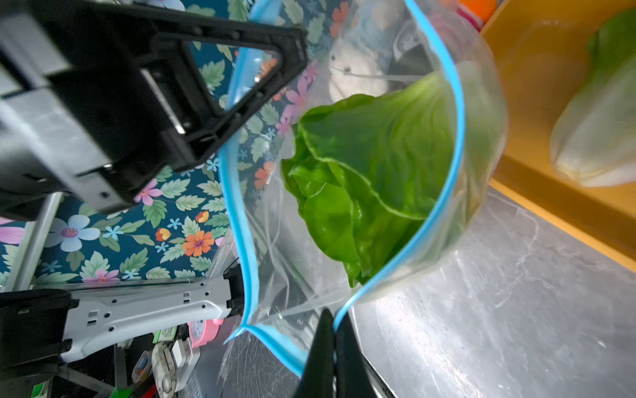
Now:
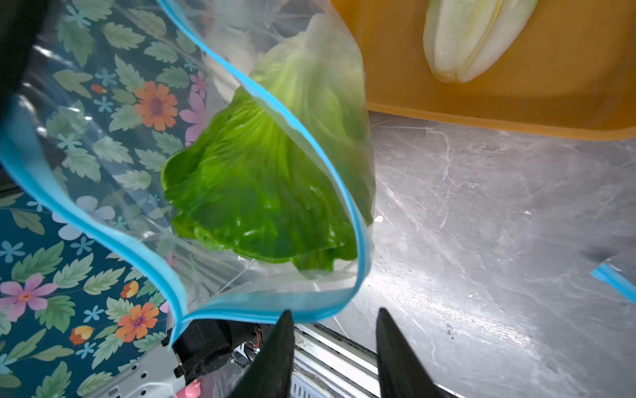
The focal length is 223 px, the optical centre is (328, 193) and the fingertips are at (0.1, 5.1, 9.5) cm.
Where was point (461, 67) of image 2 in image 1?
[586, 172]
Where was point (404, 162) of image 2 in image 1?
[481, 229]
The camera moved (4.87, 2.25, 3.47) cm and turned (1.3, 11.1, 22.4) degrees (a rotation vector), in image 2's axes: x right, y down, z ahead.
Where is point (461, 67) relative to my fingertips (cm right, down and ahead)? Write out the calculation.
In image 1: (586, 172)
Lens distortion: small, but non-square pixels can throw off triangulation
Depth ≈ 23.9 cm
Right of the camera ≈ 14.2 cm
Down from the camera ≈ -12.7 cm
Offset = (right, down, depth) - fingertips = (14.2, -12.7, 23.9) - (0.1, 5.1, 9.5) = (14.1, -17.8, 14.4) cm
Between the fingers? no
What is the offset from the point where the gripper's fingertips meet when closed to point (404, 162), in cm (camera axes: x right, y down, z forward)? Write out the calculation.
In image 1: (481, 229)
Lens distortion: small, but non-square pixels can throw off triangulation
Depth ≈ 32.2 cm
Right of the camera ≈ 11.1 cm
Down from the camera ≈ -4.2 cm
Offset = (right, down, depth) - fingertips = (11.1, -4.2, 32.2) - (0.1, 5.1, 9.5) = (11.0, -9.3, 22.7) cm
Between the fingers? no
